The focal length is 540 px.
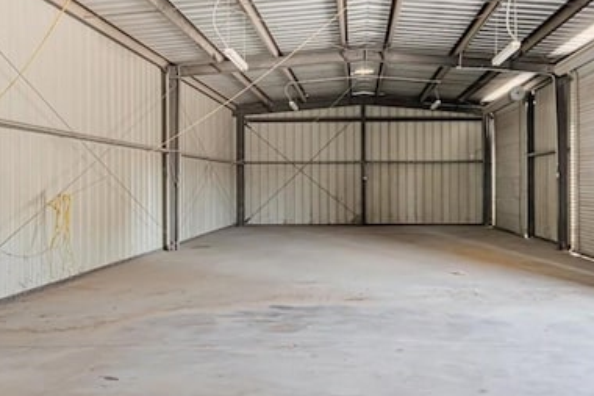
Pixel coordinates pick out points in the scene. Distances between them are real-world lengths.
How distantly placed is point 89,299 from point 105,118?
3334 mm

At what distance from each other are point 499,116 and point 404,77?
4.03 metres

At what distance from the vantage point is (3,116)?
6298 millimetres

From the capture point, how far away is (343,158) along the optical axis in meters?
17.2

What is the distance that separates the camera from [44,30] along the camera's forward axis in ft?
23.1

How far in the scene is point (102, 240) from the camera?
28.6 ft

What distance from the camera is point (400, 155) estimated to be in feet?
56.0

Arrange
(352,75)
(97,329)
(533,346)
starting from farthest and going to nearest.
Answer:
(352,75) → (97,329) → (533,346)

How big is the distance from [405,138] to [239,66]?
9.65 m

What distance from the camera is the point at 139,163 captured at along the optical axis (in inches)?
395

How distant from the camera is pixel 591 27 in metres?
8.08

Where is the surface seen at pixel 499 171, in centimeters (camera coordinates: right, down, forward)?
(607, -80, 1565)

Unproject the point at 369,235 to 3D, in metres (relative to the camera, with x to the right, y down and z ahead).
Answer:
(1.92, 0.97, 14.01)

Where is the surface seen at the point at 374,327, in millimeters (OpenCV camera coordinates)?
(723, 1192, 4962)

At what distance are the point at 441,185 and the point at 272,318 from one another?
12677 mm

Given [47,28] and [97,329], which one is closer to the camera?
[97,329]

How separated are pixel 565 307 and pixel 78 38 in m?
7.25

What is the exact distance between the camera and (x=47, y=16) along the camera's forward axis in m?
7.09

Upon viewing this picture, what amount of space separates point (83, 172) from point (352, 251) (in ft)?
16.9

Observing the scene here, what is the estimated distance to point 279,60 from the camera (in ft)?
36.2

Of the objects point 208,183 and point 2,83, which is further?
point 208,183

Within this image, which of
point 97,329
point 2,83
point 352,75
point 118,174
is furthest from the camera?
point 352,75

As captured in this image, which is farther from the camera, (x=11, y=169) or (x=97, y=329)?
(x=11, y=169)
